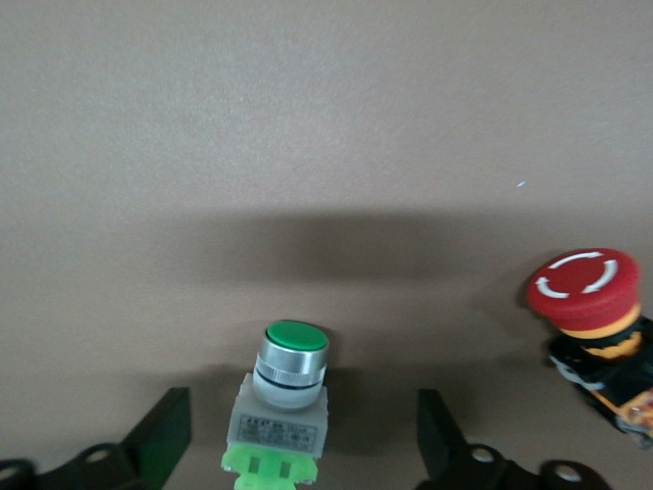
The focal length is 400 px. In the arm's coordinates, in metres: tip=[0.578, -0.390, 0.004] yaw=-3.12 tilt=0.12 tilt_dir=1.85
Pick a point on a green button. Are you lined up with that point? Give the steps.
Green button: at (296, 336)
Where the gripper would land: (304, 399)
Gap right in the image ~ -0.002 m
Gap up in the image ~ 0.028 m
Image right, in the arm's axes = (cos(yaw), sin(yaw)) = (cos(-3.12), sin(-3.12)) = (-1.000, -0.022)
Image up, in the arm's axes = (-sin(yaw), cos(yaw)) = (0.022, -1.000)
Move = gap right * image right + gap up * image up = -0.002 * (-1.000, -0.022) + 0.028 * (0.022, -1.000) = (0.003, -0.028) m
Target = tip + move = (0.578, -0.390) + (0.003, -0.028) = (0.581, -0.418) m
Length of the move = sqrt(0.003**2 + (-0.028)**2) = 0.028 m
Lined up (within 0.02 m)? 0.028 >= 0.02, so no
